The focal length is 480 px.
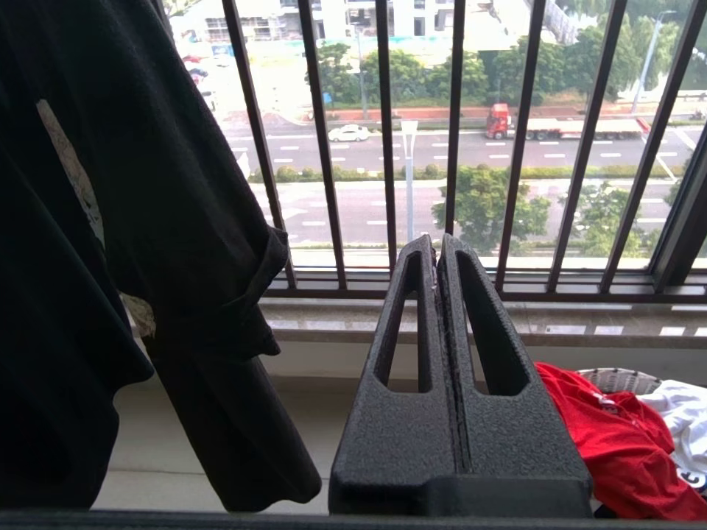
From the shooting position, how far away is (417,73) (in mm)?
854

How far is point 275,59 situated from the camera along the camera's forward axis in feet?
2.847

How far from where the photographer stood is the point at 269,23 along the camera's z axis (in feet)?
2.707

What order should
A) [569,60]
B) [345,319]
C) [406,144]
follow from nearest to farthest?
1. [569,60]
2. [406,144]
3. [345,319]

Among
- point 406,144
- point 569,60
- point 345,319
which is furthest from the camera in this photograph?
point 345,319

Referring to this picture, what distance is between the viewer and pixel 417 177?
1.003 metres

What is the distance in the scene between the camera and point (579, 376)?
2.981 ft

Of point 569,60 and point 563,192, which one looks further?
point 563,192

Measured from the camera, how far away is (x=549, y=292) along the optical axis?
1108 mm

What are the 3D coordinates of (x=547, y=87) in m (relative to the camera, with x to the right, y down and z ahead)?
(0.349, -0.320, 0.838)

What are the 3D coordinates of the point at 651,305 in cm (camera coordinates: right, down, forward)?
(72.9, 10.0, 111.1)

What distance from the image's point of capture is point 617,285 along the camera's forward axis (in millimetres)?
1105

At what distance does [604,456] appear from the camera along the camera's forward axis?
0.724 m

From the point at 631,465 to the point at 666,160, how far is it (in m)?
0.600

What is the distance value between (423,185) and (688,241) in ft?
2.002

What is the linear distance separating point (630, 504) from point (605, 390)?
26.5 centimetres

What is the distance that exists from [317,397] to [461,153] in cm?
76.8

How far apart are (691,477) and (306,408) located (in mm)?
890

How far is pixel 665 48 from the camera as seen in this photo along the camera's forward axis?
2.520ft

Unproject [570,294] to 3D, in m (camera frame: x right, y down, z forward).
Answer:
(0.519, 0.072, 1.107)

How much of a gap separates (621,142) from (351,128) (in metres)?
0.526

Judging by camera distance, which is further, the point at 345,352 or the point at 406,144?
the point at 345,352

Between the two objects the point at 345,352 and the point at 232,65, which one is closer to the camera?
the point at 232,65
